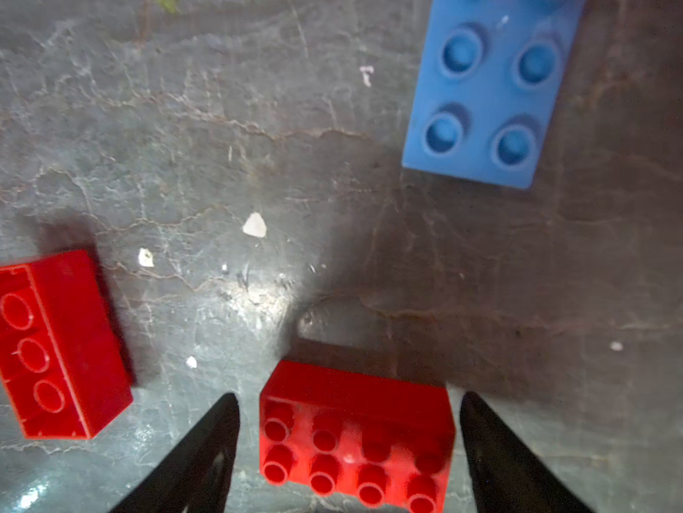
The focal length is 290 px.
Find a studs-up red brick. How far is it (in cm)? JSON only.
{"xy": [357, 437], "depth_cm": 9.4}
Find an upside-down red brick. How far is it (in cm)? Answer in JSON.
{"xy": [48, 347], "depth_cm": 10.6}
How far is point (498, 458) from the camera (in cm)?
7.3
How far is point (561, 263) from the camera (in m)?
0.092
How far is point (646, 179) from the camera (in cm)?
8.4
